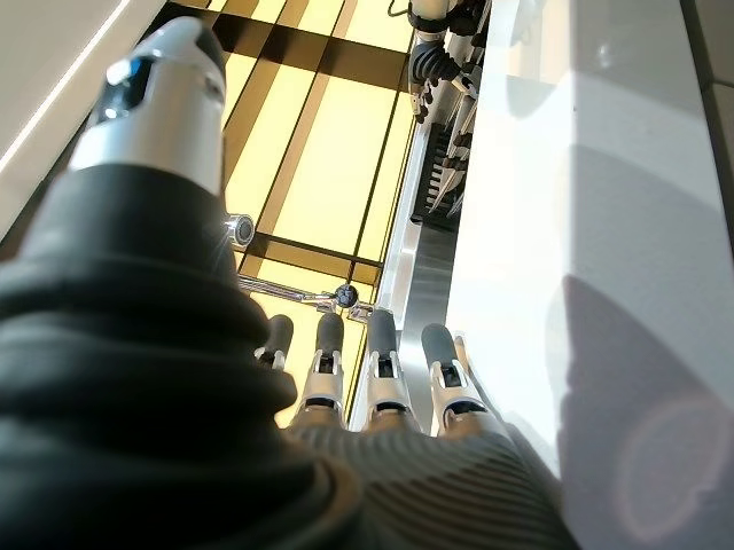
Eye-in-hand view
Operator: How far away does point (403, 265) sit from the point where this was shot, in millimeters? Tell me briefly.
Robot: From where the picture was taken, point (403, 265) is about 609 millimeters away.
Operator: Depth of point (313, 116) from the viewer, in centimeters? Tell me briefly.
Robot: Relative to the camera, point (313, 116) sits at a depth of 92.4 centimeters.
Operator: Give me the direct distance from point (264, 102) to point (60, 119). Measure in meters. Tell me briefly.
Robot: The vector from point (264, 102) to point (60, 119) has a length of 0.449 meters.
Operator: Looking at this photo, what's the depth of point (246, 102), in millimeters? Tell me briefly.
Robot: Seen from the camera, point (246, 102) lies at a depth of 950 millimeters.
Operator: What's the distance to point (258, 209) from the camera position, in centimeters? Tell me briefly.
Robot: In this image, the depth of point (258, 209) is roughly 80.3 centimeters.
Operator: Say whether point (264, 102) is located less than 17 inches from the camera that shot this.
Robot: No.
